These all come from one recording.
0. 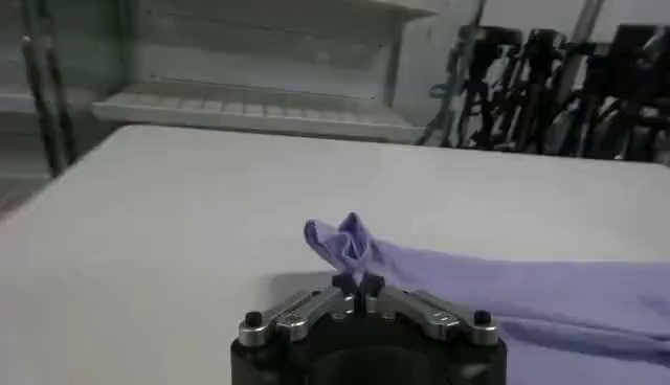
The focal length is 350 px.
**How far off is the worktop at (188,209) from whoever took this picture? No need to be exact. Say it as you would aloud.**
Thirty-five centimetres

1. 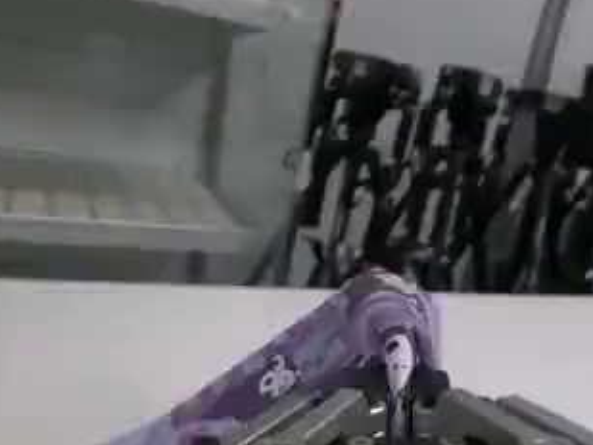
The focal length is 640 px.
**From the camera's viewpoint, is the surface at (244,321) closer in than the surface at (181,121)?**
Yep

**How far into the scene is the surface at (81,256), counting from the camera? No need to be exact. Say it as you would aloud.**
One hundred thirty centimetres

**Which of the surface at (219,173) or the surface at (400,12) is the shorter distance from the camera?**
The surface at (219,173)

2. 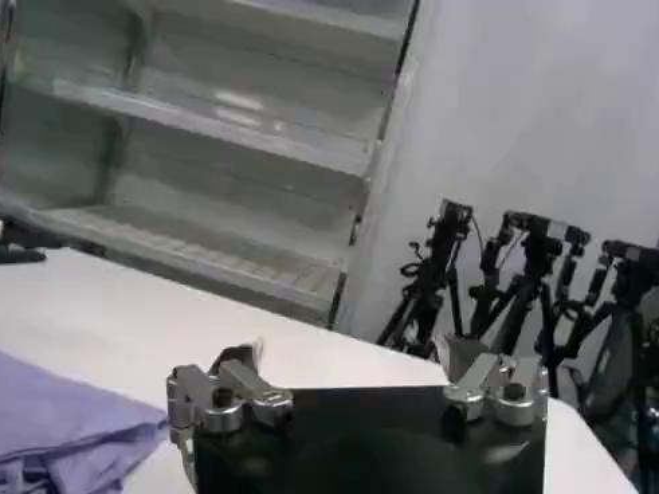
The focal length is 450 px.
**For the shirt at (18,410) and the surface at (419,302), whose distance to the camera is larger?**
The surface at (419,302)

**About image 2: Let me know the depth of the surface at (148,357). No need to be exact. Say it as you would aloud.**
Fifty-five centimetres

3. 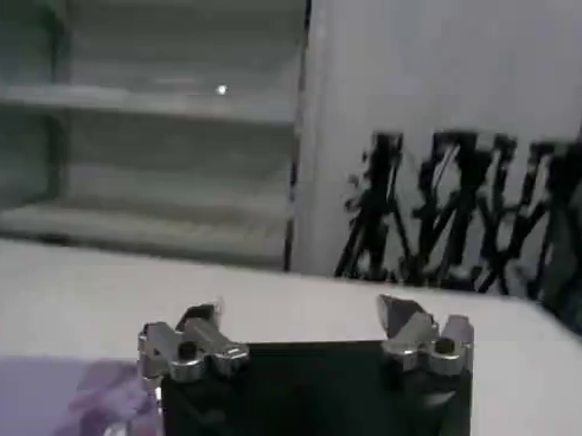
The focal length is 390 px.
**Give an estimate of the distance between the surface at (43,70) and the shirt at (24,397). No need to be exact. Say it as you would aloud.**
One hundred thirty-seven centimetres

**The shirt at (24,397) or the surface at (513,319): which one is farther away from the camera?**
The surface at (513,319)

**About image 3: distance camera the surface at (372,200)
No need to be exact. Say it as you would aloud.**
One hundred sixteen centimetres

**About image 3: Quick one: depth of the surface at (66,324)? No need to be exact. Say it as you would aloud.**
Forty-eight centimetres

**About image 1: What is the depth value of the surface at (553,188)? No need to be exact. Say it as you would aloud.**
One hundred fifty-two centimetres

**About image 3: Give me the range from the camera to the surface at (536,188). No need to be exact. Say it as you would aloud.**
One hundred thirty-three centimetres

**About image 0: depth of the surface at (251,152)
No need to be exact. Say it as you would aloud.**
Fifty-three centimetres

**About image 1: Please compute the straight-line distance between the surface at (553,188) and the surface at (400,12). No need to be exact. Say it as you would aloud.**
Sixty-two centimetres

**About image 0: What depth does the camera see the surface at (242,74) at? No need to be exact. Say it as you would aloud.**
One hundred twenty-three centimetres

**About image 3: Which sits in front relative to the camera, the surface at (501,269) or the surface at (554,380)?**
The surface at (554,380)

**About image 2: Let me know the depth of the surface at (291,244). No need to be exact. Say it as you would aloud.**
One hundred fifty-five centimetres

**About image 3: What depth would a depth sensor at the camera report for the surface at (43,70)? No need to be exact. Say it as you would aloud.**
One hundred thirty-six centimetres

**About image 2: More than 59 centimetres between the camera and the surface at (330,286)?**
Yep

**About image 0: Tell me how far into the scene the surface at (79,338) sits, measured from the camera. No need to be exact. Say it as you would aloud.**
Twenty centimetres

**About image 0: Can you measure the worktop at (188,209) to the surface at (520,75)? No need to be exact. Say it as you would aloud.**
One hundred twenty-four centimetres

